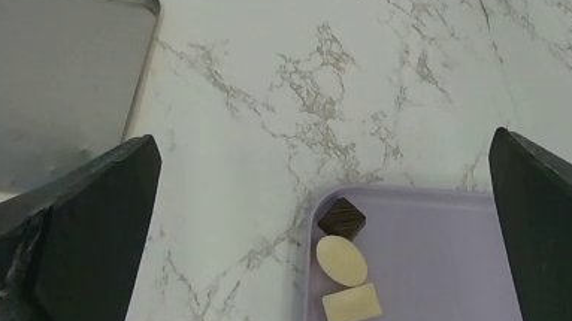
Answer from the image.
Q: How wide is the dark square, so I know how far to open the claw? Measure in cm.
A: 2.7 centimetres
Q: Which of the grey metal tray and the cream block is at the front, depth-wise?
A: The cream block
